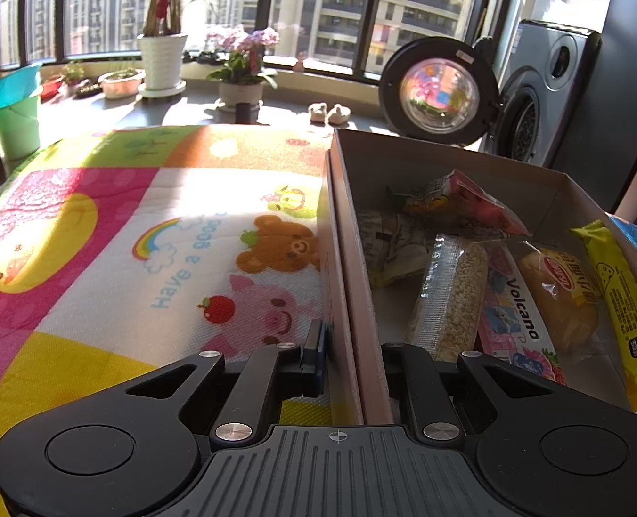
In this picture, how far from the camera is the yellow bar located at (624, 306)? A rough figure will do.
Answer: approximately 15cm
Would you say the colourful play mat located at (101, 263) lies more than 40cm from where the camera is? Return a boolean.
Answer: false
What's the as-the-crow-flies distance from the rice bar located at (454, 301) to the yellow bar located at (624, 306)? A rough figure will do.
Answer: approximately 12cm
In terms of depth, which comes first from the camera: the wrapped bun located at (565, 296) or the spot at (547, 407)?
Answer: the spot at (547, 407)
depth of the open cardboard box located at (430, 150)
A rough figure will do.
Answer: approximately 21cm
